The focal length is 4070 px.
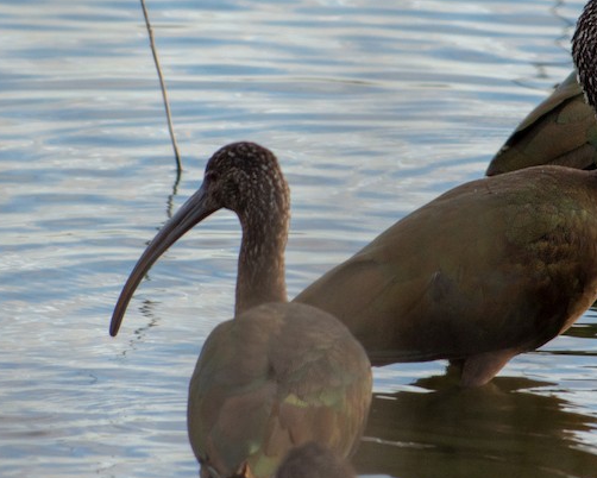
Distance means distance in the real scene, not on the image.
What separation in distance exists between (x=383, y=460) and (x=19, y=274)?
279 centimetres

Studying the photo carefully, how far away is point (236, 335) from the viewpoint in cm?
1081

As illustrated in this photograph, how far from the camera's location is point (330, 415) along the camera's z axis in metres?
10.5

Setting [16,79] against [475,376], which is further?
[16,79]

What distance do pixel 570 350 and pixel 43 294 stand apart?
6.06ft

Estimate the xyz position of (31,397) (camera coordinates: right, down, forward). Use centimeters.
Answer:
(-81, 48, 1242)

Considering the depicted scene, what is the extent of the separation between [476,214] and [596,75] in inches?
66.3

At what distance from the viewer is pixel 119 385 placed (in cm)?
1275

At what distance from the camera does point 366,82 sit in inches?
749

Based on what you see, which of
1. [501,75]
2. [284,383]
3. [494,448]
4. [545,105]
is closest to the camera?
[284,383]

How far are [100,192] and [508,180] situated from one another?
128 inches

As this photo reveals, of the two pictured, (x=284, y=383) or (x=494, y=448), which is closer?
(x=284, y=383)

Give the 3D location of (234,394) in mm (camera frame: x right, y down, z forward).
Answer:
(-163, 397, 10424)

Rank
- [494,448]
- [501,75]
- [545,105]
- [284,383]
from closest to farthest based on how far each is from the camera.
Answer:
[284,383], [494,448], [545,105], [501,75]

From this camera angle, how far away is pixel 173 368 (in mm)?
13120

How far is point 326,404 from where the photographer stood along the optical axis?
1051 cm

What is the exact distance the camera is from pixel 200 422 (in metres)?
10.5

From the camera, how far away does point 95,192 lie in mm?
16284

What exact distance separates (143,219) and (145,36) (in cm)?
425

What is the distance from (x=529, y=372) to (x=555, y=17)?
24.2ft

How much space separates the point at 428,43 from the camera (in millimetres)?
19932

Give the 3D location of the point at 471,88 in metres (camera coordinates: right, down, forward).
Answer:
(0.80, -0.70, 18.87)

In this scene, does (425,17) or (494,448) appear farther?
(425,17)
